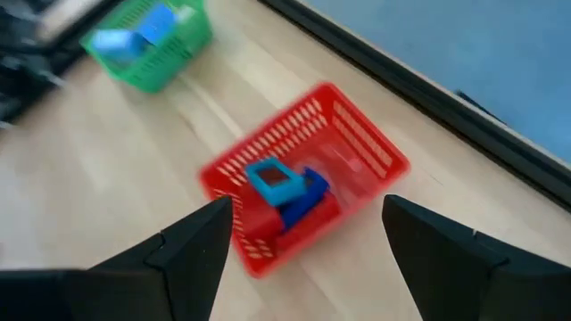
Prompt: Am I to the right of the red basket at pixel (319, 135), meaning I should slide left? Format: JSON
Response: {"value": false}

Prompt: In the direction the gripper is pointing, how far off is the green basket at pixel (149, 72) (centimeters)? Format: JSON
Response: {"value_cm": 29.3}

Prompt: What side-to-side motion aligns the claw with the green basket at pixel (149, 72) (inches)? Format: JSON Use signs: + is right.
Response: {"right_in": -7.3}

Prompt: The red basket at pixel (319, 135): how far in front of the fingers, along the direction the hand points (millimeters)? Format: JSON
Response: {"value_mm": 203}

